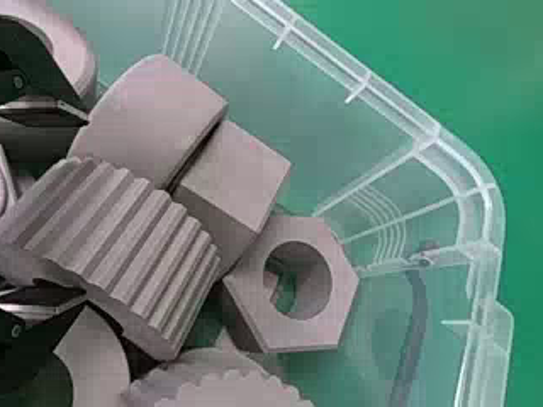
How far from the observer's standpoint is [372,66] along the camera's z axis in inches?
17.52

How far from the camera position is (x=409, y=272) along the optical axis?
0.732 feet

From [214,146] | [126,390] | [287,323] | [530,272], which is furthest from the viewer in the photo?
[530,272]

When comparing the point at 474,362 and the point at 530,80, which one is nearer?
the point at 474,362

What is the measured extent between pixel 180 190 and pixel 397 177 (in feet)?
0.431

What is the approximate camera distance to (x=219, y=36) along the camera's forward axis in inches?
7.96

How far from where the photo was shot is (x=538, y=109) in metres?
0.547

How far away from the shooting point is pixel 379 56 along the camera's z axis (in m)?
0.456

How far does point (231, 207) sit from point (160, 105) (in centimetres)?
6.1

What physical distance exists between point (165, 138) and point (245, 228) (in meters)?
0.059

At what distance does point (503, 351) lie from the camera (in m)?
0.175

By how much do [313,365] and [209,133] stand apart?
16.7 centimetres

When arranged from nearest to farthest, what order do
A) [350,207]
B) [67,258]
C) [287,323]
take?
1. [67,258]
2. [287,323]
3. [350,207]

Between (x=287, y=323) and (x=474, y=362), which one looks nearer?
(x=474, y=362)

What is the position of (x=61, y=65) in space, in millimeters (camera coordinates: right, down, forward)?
(-124, -82, 208)

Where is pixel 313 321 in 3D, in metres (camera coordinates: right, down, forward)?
(0.025, 0.073, 0.227)

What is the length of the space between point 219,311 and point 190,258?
97 mm

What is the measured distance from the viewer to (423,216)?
0.234m

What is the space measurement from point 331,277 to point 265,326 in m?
0.058

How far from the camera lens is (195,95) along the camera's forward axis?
18.9 cm

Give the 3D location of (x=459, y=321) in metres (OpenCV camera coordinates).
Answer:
(0.086, 0.054, 0.174)

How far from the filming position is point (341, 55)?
191mm

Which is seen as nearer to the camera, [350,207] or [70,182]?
[70,182]
